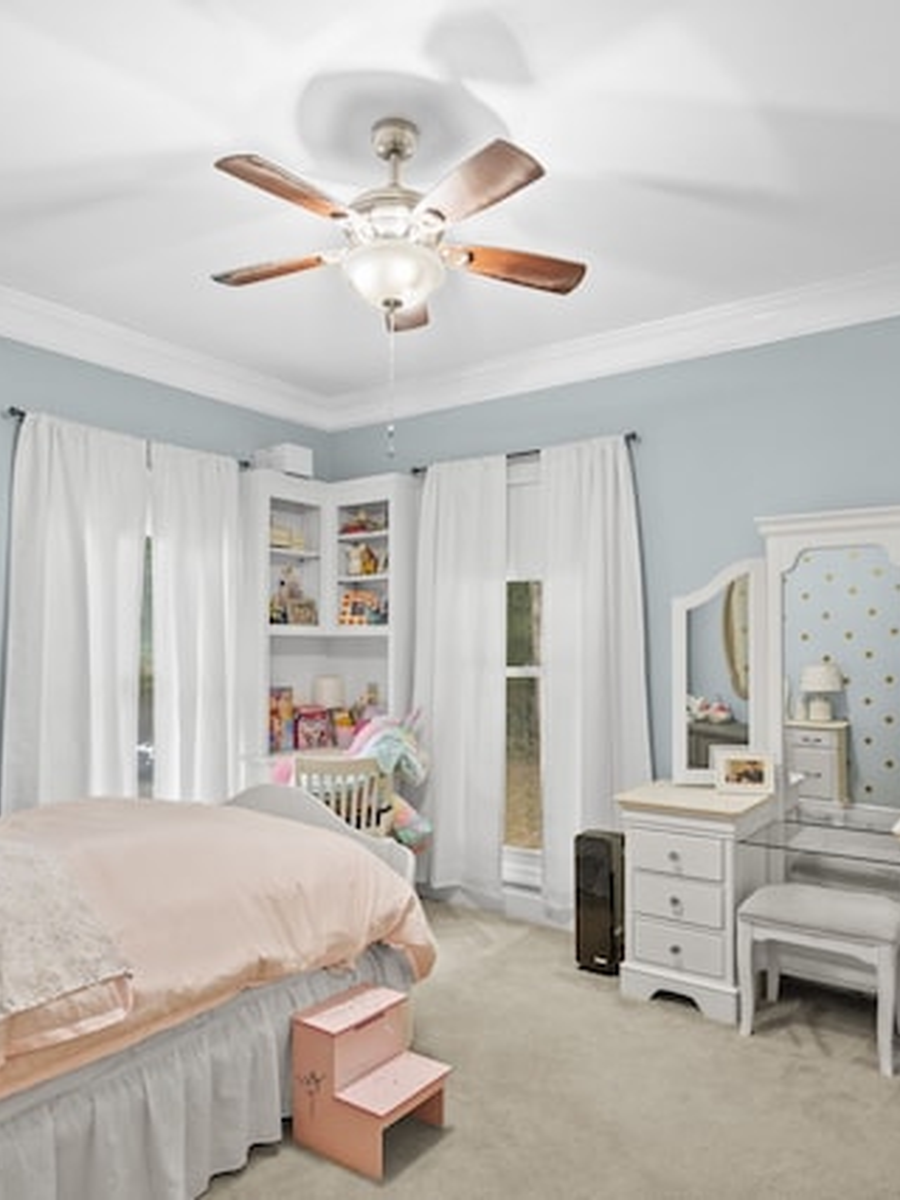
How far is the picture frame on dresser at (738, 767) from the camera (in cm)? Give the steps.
Edges: (711, 769), (774, 769)
Real size ~ 25.0 cm
Size in pixels = 774 - 711 = 63 px
Focal length ~ 880 px
Distance = focal length * real size / size in pixels = 880 * 25.0 / 63 = 349.2 cm
